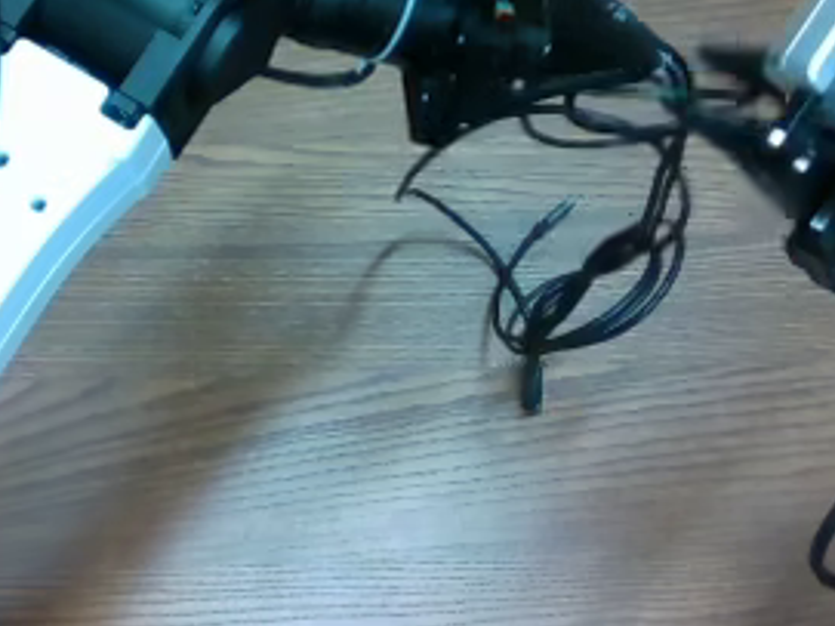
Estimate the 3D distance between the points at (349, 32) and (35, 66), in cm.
13.7
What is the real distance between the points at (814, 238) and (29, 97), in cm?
30.2
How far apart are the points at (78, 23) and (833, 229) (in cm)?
29.6
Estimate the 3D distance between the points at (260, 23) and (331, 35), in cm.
7.0
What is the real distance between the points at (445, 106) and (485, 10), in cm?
4.1
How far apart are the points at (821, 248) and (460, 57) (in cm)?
15.7
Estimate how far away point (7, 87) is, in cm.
43.2
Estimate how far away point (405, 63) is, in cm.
54.2
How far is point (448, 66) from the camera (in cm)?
52.2
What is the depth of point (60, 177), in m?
0.42
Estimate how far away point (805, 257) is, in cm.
54.0
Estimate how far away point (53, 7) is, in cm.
43.7
